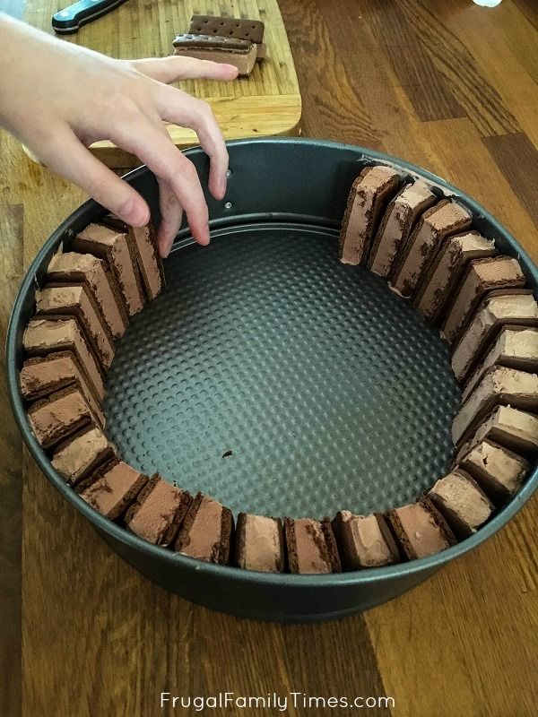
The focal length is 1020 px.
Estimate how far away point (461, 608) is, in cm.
47.9
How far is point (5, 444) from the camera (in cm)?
51.4
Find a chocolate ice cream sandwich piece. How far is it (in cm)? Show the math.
Location: (365, 211)
Edges: (345, 263), (383, 166)
Span in pixels = √((383 − 345)² + (263 − 166)²) = 104 px
True span ≈ 5.5 cm
Distance from the camera = focal length × true span / span in pixels = 1020 × 5.5 / 104 = 53.9 cm
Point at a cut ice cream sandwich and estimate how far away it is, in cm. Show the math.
Location: (427, 244)
Edges: (394, 290), (456, 202)
Span in pixels = √((456 − 394)² + (290 − 202)²) = 108 px
True span ≈ 5.6 cm
Distance from the camera = focal length × true span / span in pixels = 1020 × 5.6 / 108 = 52.9 cm
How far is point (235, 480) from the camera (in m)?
0.488
